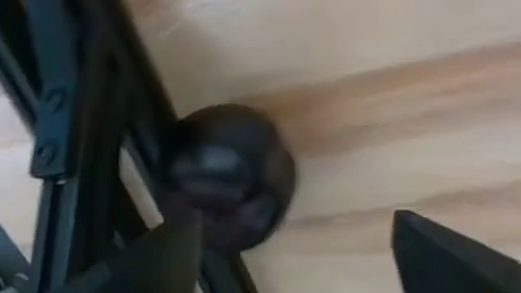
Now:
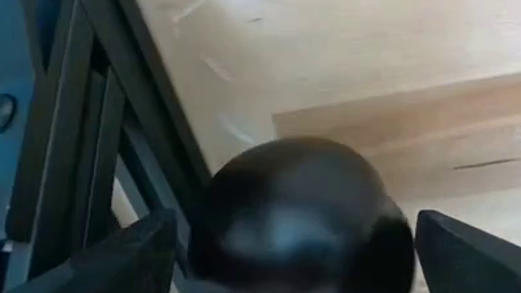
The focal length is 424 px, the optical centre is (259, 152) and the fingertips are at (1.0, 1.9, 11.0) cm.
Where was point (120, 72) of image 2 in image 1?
[124, 72]
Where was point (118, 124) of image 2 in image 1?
[124, 108]
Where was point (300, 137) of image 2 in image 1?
[228, 105]
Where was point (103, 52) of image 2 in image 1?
[115, 60]
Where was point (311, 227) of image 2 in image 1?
[228, 156]
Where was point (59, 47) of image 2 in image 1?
[89, 58]
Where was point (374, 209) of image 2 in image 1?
[272, 149]
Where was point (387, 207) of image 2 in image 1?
[280, 149]
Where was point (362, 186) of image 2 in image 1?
[266, 136]
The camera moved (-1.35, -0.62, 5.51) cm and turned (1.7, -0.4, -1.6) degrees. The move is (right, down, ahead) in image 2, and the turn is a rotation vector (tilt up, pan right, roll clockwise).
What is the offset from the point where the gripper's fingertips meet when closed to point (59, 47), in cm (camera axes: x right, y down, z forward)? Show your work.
Match in image 1: (89, 58)
Lens distortion: small
Corrected for the turn = (89, 58) rotated by (-1.7, 0.4, 1.6) degrees = (96, 67)
Disparity in x = 96 - 59 = 37 px
Pixels from centre = 96 - 259 = -163 px
Depth = (focal length * move right - pixels from centre * move ahead) / disparity = (424 * (-1.35) - (-163) * 5.51) / 37 = (-572.4 - (-898.13)) / 37 = 325.73 / 37 = 8.8 cm
Right of the camera = (x - centre x) * depth / focal length = (59 - 259) * 8.8 / 424 = -4.2 cm
Down from the camera = (y - centre y) * depth / focal length = (47 - 152) * 8.8 / 424 = -2.2 cm
Offset = (right, down, depth) - fingertips = (-4.2, -2.2, 8.8) - (1.0, 1.9, 11.0) = (-5.2, -4.1, -2.2) cm
Between the fingers? no
